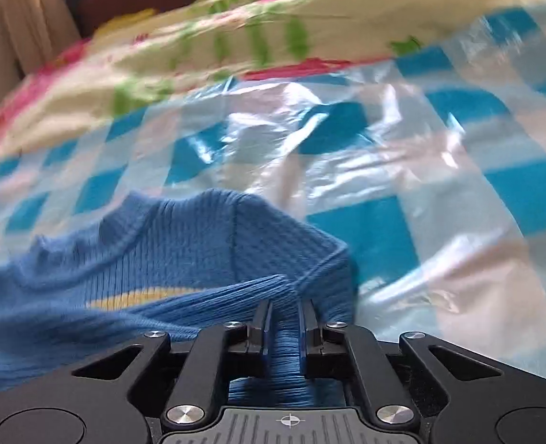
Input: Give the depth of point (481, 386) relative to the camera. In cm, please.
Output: 5.8 centimeters
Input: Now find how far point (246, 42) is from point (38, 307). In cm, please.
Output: 39.6 centimeters
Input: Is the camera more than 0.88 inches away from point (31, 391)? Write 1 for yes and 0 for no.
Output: 1
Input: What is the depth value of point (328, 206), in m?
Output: 0.210 meters
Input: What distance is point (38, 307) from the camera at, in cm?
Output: 16.8 centimeters
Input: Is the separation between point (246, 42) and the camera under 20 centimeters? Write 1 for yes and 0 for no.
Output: 0
